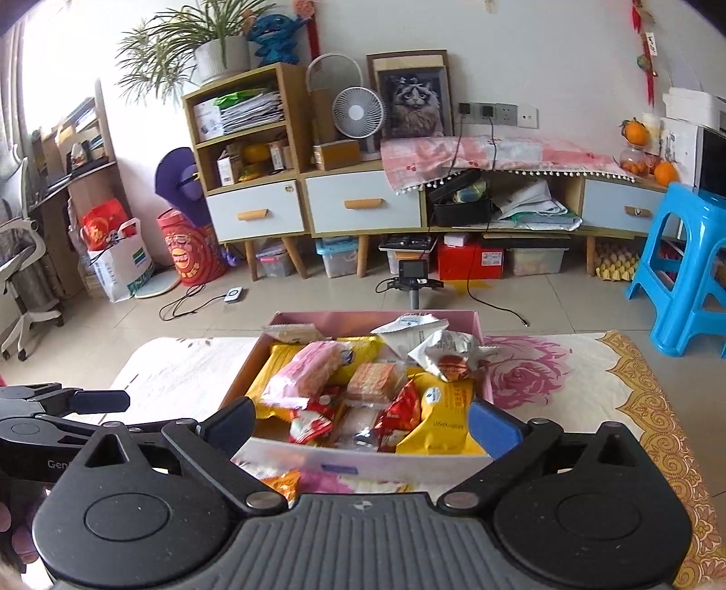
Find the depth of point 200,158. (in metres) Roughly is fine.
It's 1.03m away.
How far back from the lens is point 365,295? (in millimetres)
It's about 1143mm away.
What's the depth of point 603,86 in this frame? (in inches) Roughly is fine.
It's roughly 32in from the lens.
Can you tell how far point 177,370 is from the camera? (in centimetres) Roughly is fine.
It's roughly 43cm from the lens.
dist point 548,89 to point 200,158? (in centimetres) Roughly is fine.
Around 132cm.
